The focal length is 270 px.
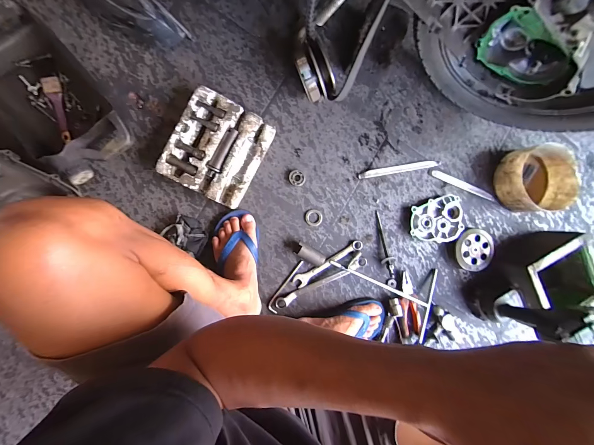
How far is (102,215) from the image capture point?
0.946 ft

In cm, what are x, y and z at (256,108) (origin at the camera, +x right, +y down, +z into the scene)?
(-9.9, -27.6, 65.4)

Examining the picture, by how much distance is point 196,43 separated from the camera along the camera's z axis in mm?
626

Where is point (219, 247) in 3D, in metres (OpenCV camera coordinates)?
(-0.177, 0.058, 0.618)

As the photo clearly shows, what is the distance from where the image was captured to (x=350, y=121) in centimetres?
69.0

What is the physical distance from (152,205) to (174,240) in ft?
0.33

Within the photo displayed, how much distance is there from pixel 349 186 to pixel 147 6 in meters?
0.56

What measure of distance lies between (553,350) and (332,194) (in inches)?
21.73

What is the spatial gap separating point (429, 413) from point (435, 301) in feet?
2.12

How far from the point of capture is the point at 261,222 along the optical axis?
66.5cm

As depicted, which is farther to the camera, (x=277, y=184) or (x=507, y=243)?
(x=507, y=243)

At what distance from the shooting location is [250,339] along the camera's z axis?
0.24 meters

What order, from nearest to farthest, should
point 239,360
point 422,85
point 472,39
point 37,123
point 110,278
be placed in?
point 239,360 → point 110,278 → point 472,39 → point 37,123 → point 422,85

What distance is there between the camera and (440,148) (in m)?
0.73

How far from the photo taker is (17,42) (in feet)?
1.84

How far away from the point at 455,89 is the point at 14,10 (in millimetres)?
944

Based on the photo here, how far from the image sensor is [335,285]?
69.4 centimetres

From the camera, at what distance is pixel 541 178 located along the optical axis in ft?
2.58

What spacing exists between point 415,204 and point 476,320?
14.34 inches

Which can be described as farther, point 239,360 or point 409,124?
point 409,124

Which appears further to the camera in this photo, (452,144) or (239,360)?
(452,144)

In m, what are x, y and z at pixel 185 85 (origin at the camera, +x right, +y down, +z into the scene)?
(-0.261, -0.319, 0.629)

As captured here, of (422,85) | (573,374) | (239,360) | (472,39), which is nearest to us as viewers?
(573,374)
